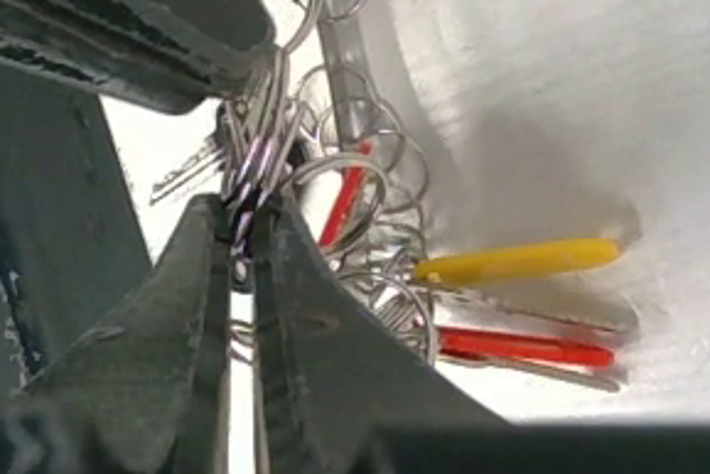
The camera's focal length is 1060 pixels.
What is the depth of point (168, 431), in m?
0.07
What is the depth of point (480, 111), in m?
0.27
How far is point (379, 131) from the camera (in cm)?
27.7
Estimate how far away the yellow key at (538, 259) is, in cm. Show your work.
Physical span ≈ 4.9 cm
Endpoints: (419, 277), (618, 248)
Span in pixels = √((618 − 419)² + (277 − 248)²) = 201 px
Distance from the camera = focal length × physical span ÷ span in pixels = 1060 × 4.9 ÷ 201 = 25.8 cm
